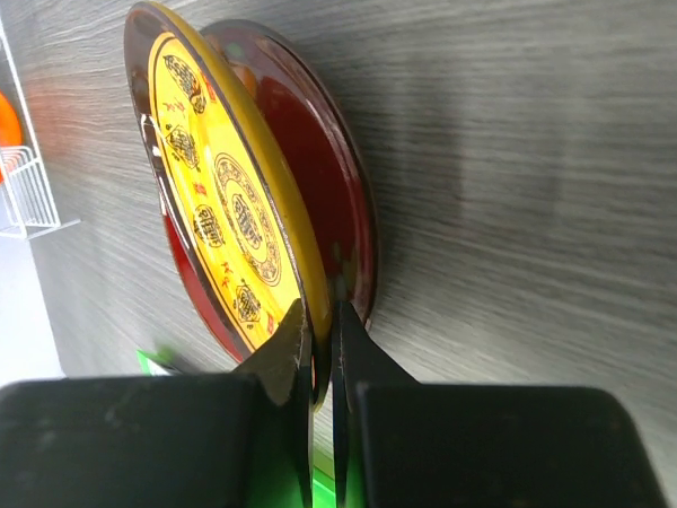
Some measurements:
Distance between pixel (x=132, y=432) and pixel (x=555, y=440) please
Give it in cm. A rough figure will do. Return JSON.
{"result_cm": 3}
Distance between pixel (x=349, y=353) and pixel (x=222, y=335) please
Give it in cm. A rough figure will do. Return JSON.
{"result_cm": 15}
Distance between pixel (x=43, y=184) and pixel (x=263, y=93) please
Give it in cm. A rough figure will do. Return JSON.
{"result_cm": 46}
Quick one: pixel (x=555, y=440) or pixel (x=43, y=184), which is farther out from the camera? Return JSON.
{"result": "pixel (x=43, y=184)"}
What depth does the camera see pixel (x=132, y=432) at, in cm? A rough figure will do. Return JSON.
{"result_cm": 3}
